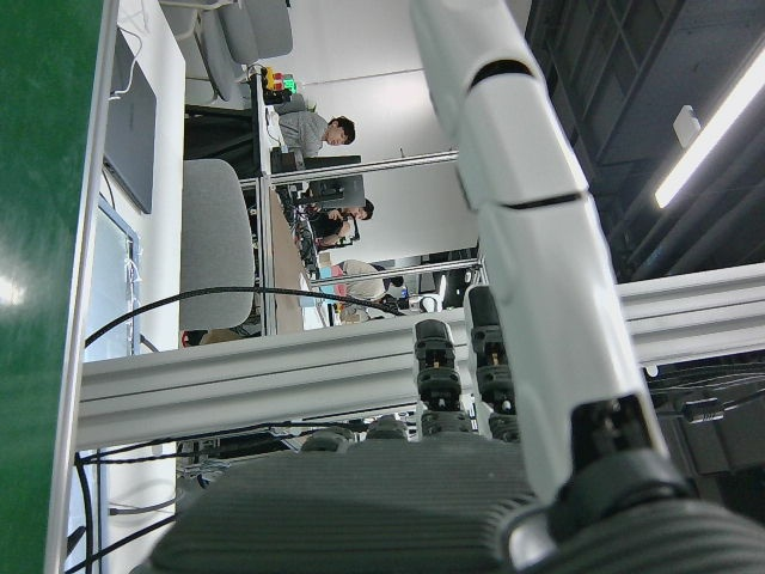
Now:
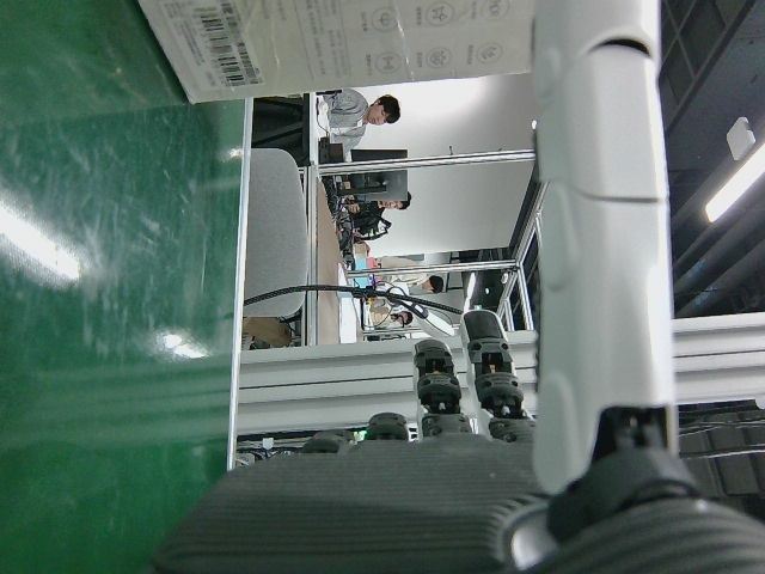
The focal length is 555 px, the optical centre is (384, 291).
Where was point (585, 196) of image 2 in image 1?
moved
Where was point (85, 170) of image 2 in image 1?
out of view
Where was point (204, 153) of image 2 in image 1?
[11, 144]
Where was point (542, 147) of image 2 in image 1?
moved
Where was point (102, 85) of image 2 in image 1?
out of view
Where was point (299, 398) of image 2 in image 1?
[186, 401]
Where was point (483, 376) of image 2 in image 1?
moved
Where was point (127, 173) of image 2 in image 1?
out of view
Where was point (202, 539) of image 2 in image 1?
on the gripper
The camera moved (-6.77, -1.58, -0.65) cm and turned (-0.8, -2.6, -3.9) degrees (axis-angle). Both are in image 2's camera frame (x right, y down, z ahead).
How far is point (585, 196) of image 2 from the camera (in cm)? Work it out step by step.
In image 1: it moved, so can't triangulate
Depth ≈ 8.2 cm
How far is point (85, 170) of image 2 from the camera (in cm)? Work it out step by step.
In image 1: out of view, so can't triangulate
Depth ≈ 15.4 cm
